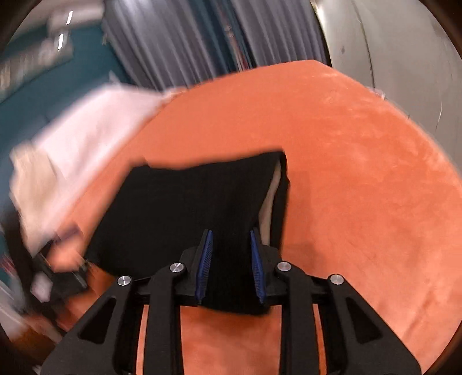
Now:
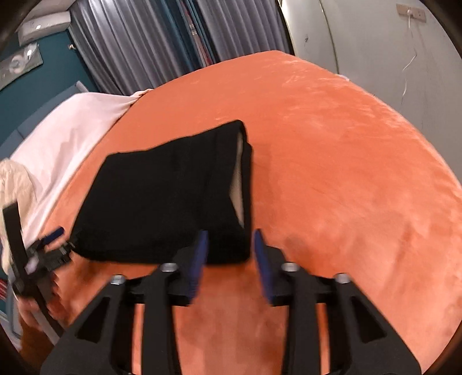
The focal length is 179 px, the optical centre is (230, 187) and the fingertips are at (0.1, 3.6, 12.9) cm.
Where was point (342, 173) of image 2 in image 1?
[379, 222]
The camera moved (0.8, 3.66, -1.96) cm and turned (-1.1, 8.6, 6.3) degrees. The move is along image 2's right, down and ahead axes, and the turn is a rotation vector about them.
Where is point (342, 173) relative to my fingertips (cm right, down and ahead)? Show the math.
Same point in image 1: (379, 222)
Lens distortion: too large to triangulate
Depth by eye ≈ 18.1 cm
Right of the camera ≈ 13.2 cm
Down from the camera ≈ -1.6 cm
From the fingertips = (right, down, depth) - fingertips = (13.2, -1.6, 18.1) - (0.1, 3.6, 12.9) = (13.1, -5.2, 5.2) cm
If I closed now, would that point be between the fingertips? no
